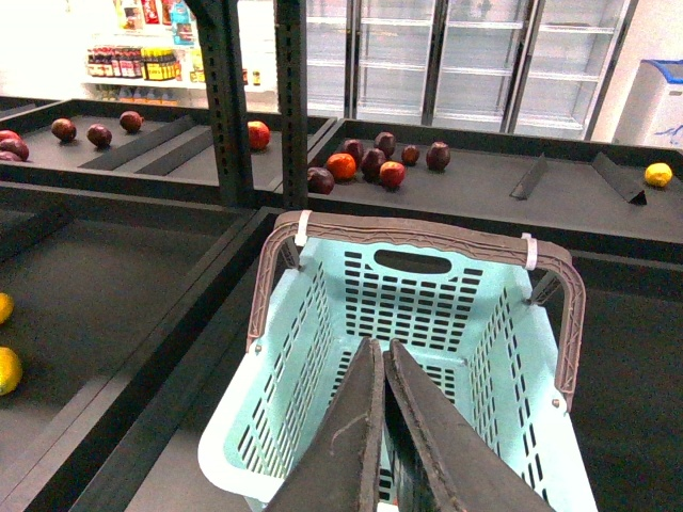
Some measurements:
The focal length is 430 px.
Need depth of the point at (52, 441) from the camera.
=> 17.7 inches
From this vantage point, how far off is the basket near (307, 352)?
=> 21.4 inches
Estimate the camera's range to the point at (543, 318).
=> 17.3 inches
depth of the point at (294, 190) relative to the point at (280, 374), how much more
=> 18.5 inches
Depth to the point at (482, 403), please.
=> 20.5 inches
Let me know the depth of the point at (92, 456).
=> 18.3 inches
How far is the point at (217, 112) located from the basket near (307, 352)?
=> 22.0 inches
